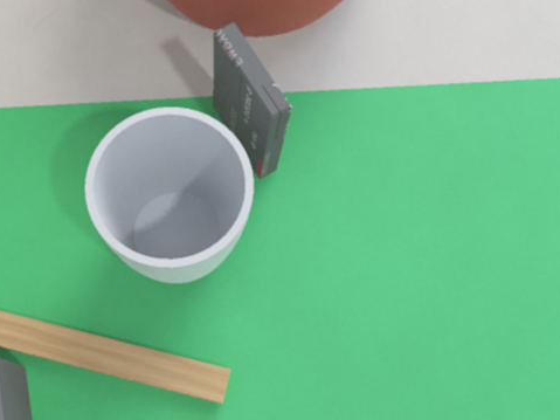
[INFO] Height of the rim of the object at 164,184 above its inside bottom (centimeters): 6
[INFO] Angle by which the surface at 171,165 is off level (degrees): 81
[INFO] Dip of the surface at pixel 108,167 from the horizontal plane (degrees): 87
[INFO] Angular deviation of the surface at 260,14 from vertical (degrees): 11
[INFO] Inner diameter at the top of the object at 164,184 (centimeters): 5
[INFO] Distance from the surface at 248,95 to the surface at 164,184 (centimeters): 6
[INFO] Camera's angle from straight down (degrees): 17
